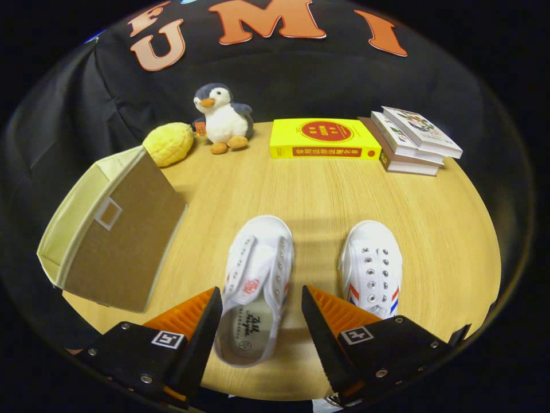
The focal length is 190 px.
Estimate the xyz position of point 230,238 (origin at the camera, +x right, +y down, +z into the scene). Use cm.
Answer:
(-7.2, 6.1, 29.7)

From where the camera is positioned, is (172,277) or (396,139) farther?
(396,139)

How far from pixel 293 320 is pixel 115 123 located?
115.1 centimetres

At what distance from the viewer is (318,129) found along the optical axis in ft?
1.443

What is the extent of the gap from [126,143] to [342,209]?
108.8 cm

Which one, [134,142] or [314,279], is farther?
[134,142]

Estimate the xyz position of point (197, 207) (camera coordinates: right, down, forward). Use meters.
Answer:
(-0.154, 0.001, 0.355)

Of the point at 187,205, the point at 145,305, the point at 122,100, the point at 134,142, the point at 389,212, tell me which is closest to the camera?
the point at 145,305

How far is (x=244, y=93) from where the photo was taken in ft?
1.857

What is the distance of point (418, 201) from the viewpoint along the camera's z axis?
299 mm

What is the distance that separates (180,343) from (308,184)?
1.131ft

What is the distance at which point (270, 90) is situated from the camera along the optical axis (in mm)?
542

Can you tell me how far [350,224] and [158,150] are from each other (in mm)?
494

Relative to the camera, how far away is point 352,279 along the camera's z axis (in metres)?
0.182

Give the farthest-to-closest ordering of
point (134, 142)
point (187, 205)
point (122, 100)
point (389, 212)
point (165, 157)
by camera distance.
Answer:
point (134, 142)
point (122, 100)
point (165, 157)
point (187, 205)
point (389, 212)

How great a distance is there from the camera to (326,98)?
1.739ft

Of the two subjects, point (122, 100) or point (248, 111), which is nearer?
point (248, 111)

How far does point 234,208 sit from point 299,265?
0.168 meters

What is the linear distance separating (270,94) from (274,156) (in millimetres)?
350

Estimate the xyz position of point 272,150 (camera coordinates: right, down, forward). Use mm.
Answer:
(-3, -147, 414)

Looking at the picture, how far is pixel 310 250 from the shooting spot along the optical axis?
26.8cm

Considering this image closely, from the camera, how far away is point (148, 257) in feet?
0.795
